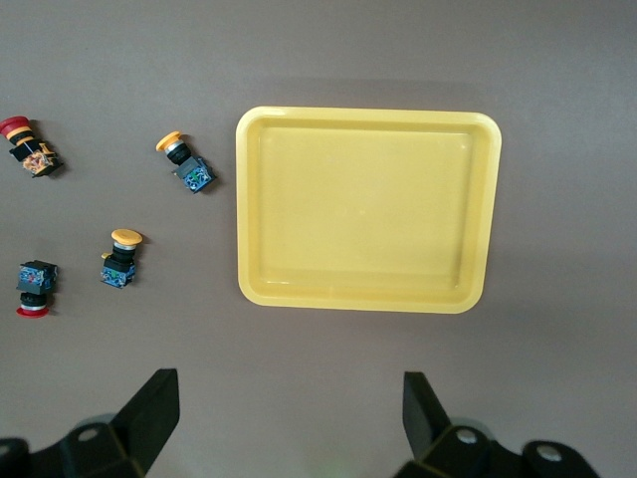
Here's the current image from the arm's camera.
Input: Next, the distance between the spot at pixel (318, 147) and the spot at pixel (443, 448). [meters] Tell me briefly.
Output: The distance is about 0.449 m.
Input: Next, the distance between the spot at pixel (560, 290) and the spot at pixel (330, 158). [meters] Tell me briefly.
Output: The distance is about 0.372 m.
Input: Next, the distance between the spot at pixel (574, 303) and the spot at pixel (496, 348). [meters] Tell me briefly.
Output: The distance is about 0.126 m.
Input: the camera and the spot at pixel (330, 158) more than 1 m apart?
Output: no
Input: Please report the distance between the lens and the spot at pixel (560, 290). [meters] Tell me briefly.
Output: About 0.539 m from the camera.
